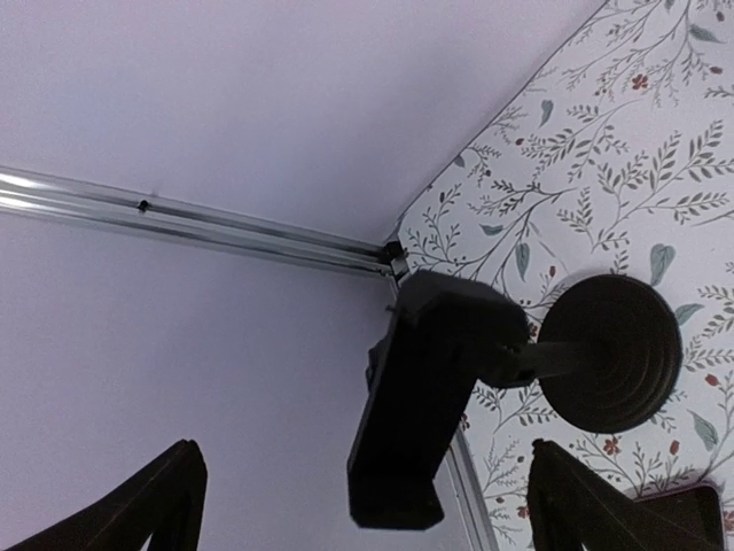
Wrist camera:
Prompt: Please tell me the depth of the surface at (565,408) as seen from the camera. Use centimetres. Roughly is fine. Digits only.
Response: 24

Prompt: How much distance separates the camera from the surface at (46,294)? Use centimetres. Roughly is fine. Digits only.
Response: 25

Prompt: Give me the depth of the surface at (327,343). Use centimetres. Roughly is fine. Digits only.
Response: 40

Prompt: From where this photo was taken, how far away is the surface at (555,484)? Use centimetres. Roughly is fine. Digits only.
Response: 8

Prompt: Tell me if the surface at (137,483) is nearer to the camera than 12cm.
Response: Yes

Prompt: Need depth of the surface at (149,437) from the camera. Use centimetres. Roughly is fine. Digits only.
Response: 25

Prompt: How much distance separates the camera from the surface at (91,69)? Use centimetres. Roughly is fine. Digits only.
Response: 23

